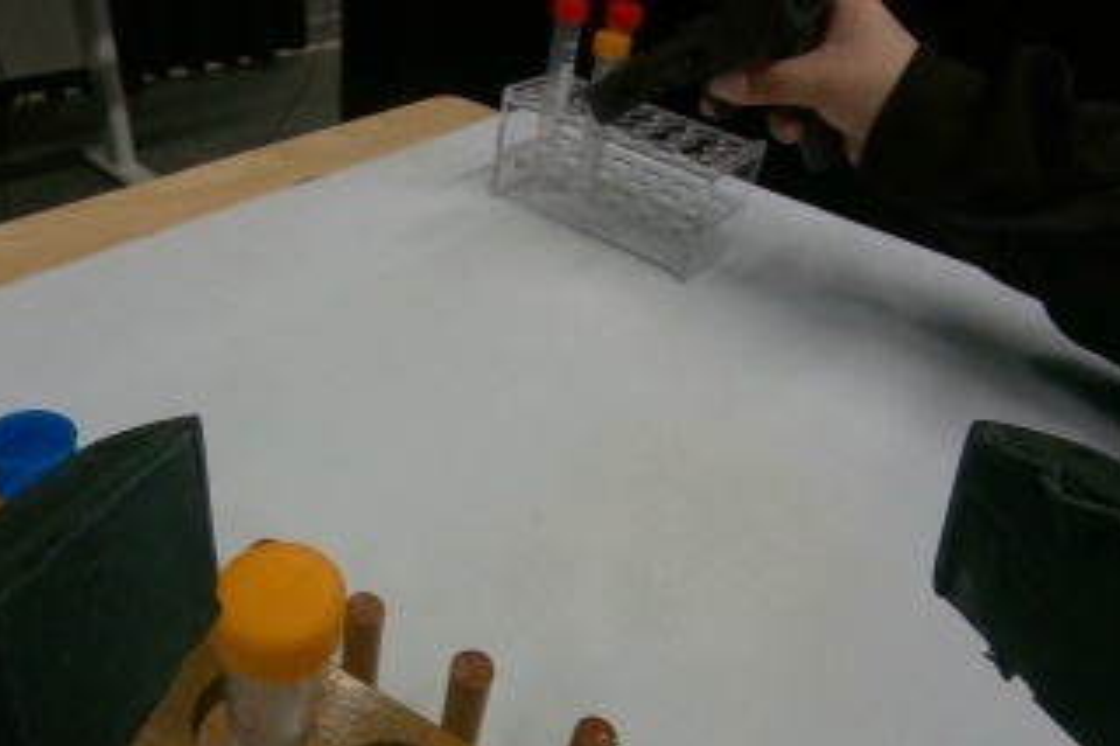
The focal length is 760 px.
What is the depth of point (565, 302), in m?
0.441
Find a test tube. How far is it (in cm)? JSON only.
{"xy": [278, 625], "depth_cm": 11.9}
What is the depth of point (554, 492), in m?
0.324
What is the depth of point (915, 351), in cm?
45.3
